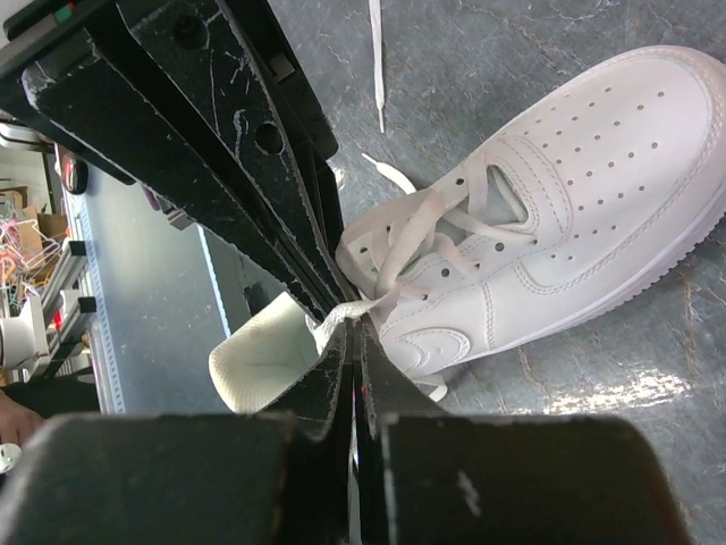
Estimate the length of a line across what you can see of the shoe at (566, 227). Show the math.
Real span: about 9.7 cm
Edges: (502, 128), (617, 305)
Apparent span = sqrt((617 - 502)^2 + (305 - 128)^2) = 211 px
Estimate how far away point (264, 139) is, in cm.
12.8
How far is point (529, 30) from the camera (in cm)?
24.5
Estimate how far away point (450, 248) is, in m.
0.192
